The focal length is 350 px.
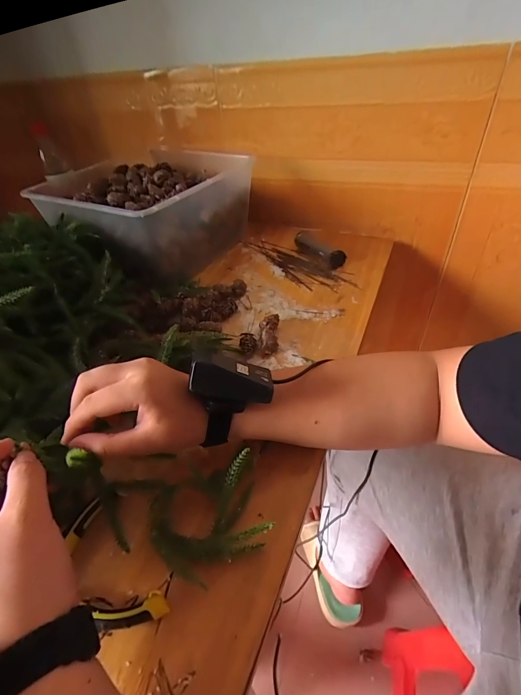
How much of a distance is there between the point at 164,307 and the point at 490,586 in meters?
0.51

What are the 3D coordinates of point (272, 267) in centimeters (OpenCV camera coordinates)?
(2.1, -14.2, 61.9)

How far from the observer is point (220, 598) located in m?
0.26

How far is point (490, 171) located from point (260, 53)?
0.47 m

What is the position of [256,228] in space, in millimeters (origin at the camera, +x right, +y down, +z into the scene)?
(-9, -263, 768)

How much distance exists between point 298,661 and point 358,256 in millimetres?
844

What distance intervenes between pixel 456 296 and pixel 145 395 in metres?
0.64

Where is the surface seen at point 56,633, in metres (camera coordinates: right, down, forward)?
(-0.116, 0.162, 0.198)

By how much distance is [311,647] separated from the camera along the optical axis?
0.76m

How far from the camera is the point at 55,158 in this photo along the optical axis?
80.9 centimetres

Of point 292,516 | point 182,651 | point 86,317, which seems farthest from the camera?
point 86,317

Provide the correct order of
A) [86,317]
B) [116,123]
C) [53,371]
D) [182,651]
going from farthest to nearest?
[116,123], [86,317], [53,371], [182,651]

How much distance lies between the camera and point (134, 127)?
2.555 ft

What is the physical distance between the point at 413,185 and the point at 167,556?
0.66 meters

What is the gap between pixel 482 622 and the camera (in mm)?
358

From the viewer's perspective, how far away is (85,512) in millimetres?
301

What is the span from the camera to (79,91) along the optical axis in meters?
0.74

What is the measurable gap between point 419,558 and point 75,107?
3.428 feet

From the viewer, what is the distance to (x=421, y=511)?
449 mm

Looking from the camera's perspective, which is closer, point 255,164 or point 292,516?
point 292,516

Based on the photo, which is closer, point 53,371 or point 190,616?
point 190,616

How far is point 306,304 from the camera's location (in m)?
0.53

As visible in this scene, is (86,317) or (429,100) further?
(429,100)
